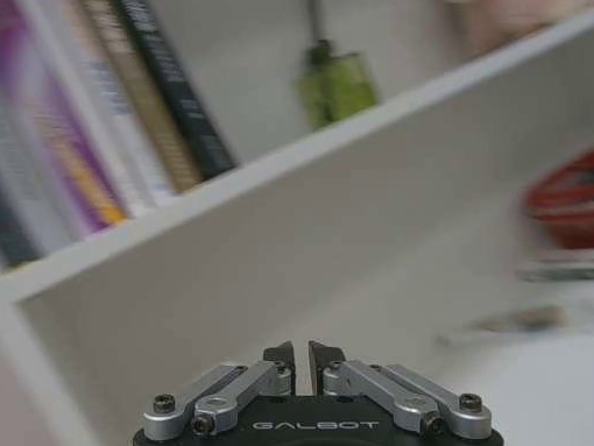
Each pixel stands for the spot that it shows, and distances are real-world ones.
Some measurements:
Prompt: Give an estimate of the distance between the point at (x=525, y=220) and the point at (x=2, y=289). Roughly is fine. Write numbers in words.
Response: Thirty-two inches.

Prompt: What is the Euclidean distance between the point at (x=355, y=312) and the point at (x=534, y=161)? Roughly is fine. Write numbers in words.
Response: Eighteen inches.

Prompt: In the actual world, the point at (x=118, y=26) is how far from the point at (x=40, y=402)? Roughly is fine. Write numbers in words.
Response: Eleven inches.

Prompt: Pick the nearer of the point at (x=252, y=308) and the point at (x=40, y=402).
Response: The point at (x=40, y=402).

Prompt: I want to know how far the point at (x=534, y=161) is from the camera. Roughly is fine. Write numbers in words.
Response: Thirty-four inches.

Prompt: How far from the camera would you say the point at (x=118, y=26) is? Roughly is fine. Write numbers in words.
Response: Fourteen inches.

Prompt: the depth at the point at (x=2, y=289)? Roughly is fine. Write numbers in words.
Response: Eleven inches.

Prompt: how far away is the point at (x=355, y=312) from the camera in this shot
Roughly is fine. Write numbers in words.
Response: Twenty-six inches.

